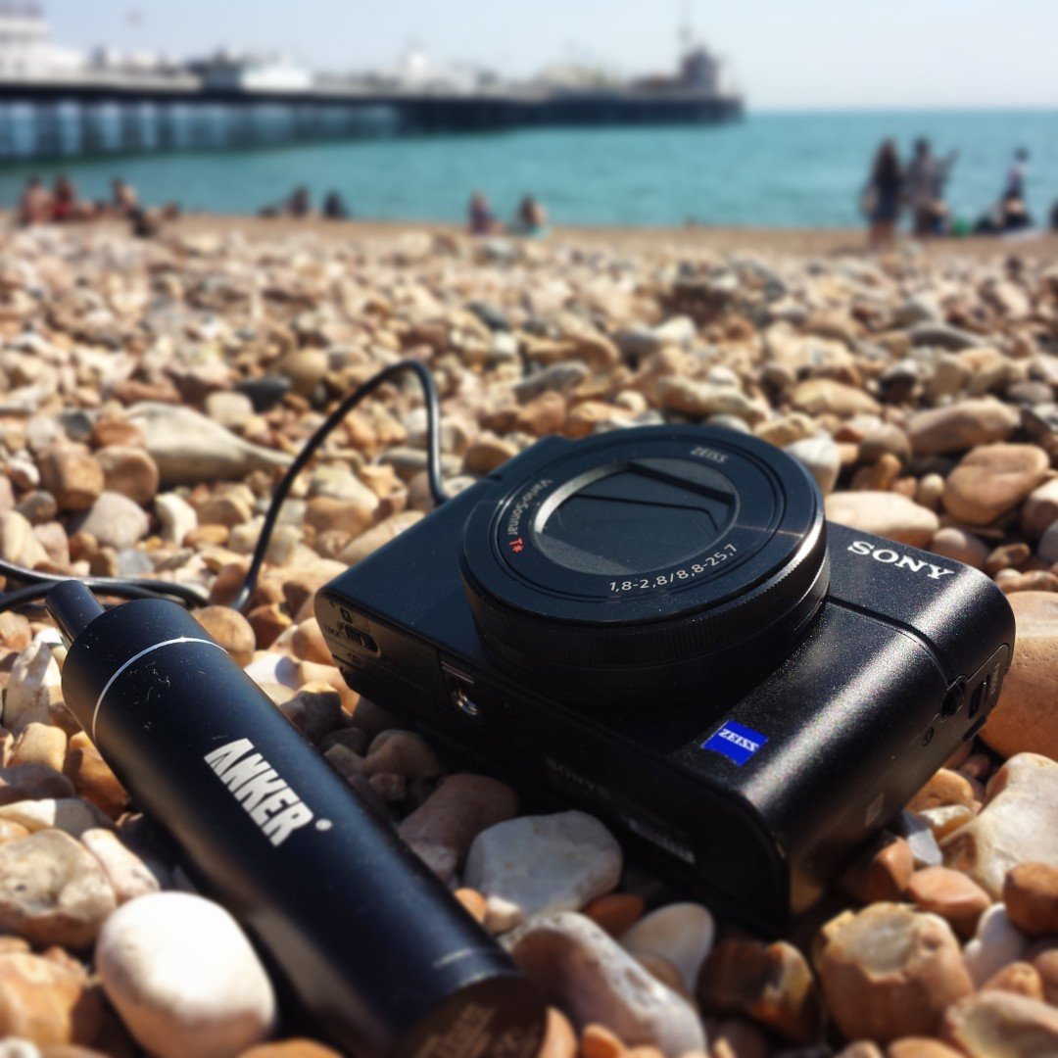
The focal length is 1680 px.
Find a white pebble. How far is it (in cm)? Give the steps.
Location: (674, 937)
Edges: (624, 934), (712, 942)
Size in the image = sqrt((712 - 624)^2 + (942 - 934)^2) = 88 px
True size: about 1.1 cm
Depth = focal length * true size / size in the image = 1680 * 1.1 / 88 = 21.0 cm
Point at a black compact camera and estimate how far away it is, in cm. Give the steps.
Location: (682, 652)
Edges: (338, 579), (978, 727)
Size in the image = sqrt((978 - 338)^2 + (727 - 579)^2) = 657 px
True size: about 9.1 cm
Depth = focal length * true size / size in the image = 1680 * 9.1 / 657 = 23.3 cm
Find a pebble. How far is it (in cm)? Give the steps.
Location: (198, 447)
Edges: (130, 421), (282, 467)
Size in the image = sqrt((282 - 130)^2 + (467 - 421)^2) = 159 px
True size: about 3.7 cm
Depth = focal length * true size / size in the image = 1680 * 3.7 / 159 = 39.1 cm
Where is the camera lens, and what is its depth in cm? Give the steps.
Location: (647, 559)
Edges: (465, 589), (824, 531)
Size in the image = sqrt((824 - 465)^2 + (589 - 531)^2) = 364 px
True size: about 5.1 cm
Depth = focal length * true size / size in the image = 1680 * 5.1 / 364 = 23.5 cm
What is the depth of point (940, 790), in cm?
24.9
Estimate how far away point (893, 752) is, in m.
0.223
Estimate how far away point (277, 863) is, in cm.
20.6
